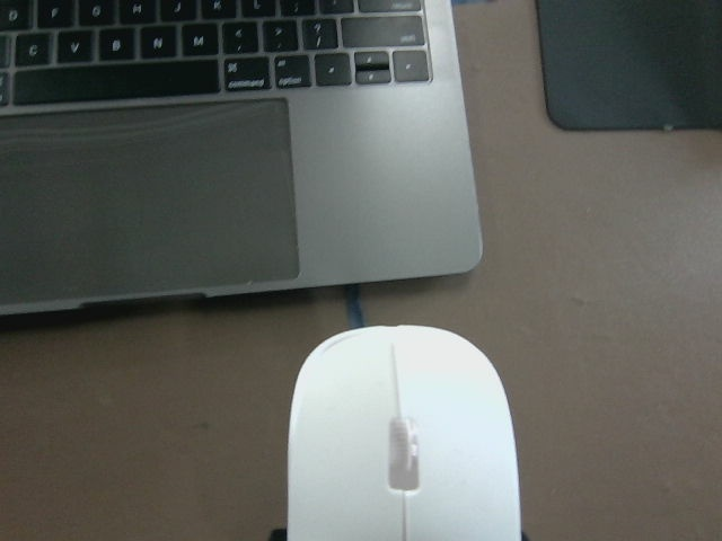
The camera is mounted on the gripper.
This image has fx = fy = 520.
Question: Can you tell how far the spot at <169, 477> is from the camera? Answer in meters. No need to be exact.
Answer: Approx. 0.22 m.

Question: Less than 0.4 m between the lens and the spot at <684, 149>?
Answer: Yes.

